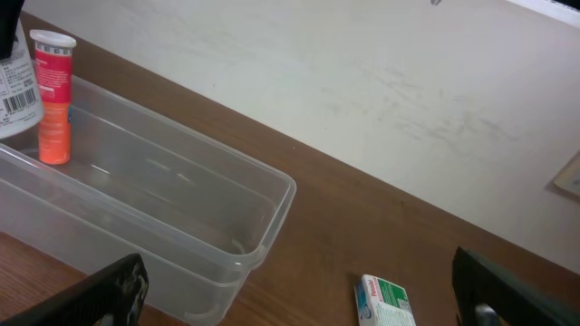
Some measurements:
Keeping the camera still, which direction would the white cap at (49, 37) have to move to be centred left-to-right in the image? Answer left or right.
Right
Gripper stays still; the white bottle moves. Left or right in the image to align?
Right
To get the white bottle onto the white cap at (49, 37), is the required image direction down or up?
Up
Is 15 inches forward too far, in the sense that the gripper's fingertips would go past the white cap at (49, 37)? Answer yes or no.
Yes
